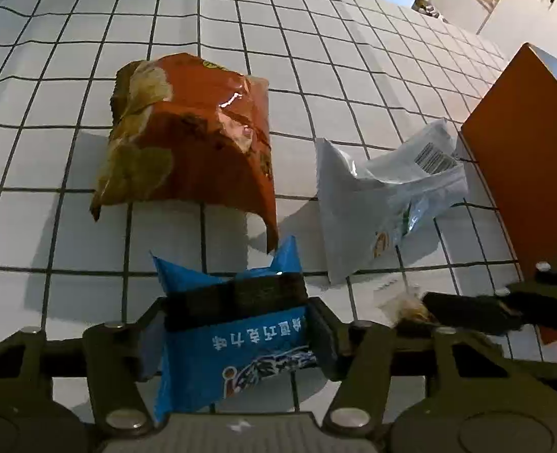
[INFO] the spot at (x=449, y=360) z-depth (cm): 8
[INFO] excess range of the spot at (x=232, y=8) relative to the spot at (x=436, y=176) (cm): 11
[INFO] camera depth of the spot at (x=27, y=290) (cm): 15
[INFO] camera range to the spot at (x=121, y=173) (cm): 15
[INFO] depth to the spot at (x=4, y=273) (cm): 15
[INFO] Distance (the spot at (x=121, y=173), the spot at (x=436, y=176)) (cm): 17
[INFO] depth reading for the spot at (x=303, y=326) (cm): 13
